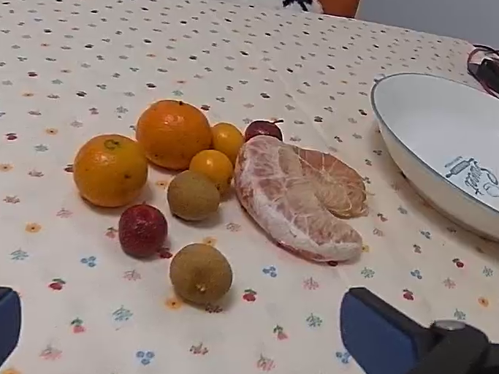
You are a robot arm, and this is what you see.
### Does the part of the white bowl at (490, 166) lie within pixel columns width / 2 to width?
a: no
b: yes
b: yes

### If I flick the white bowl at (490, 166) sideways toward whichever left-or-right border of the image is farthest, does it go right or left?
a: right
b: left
b: left

